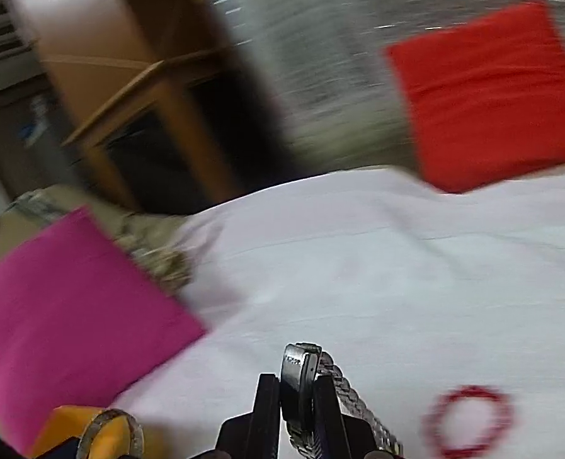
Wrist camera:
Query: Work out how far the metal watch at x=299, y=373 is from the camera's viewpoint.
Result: 11.4 cm
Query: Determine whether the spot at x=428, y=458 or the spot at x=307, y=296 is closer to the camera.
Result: the spot at x=428, y=458
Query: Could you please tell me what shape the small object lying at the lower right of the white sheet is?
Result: It is shaped like a ring.
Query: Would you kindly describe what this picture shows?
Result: A black gripper holds a silver metal band over a white-covered surface, with a pink cushion, a red cushion, a red ring and wooden furniture around it.
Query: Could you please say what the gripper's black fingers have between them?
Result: A silver metal band
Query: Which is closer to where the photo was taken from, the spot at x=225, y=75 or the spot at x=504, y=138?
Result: the spot at x=504, y=138
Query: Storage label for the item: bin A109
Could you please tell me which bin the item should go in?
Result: Bin A109
